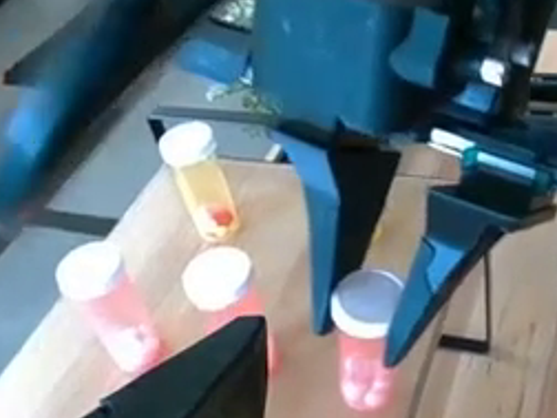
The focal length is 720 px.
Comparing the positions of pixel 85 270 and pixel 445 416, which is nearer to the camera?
pixel 85 270

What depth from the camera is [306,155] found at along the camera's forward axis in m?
0.258

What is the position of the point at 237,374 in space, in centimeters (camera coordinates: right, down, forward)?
(-0.5, 2.0, 8.7)

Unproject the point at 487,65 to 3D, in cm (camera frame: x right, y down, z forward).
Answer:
(6.7, -4.6, 22.3)

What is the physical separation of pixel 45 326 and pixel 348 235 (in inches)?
7.32

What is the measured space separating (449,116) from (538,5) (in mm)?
45

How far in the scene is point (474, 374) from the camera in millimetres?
456

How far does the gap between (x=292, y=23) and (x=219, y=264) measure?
160mm

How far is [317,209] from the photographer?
26.6cm

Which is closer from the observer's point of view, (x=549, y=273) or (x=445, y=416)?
(x=445, y=416)

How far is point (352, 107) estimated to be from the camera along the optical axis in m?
0.196

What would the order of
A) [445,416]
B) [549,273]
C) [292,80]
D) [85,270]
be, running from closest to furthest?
[292,80]
[85,270]
[445,416]
[549,273]

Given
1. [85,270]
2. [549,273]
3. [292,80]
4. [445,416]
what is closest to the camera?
[292,80]

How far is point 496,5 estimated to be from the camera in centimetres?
21.5

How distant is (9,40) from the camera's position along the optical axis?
3046 mm

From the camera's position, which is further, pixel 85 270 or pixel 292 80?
pixel 85 270

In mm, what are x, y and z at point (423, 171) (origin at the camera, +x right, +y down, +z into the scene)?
(124, -32, 599)

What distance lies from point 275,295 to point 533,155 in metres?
0.157

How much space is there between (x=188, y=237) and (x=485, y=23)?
22.4 cm

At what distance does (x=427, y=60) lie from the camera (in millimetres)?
190

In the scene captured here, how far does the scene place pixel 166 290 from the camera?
1.218ft

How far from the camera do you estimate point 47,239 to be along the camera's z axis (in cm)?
202.6
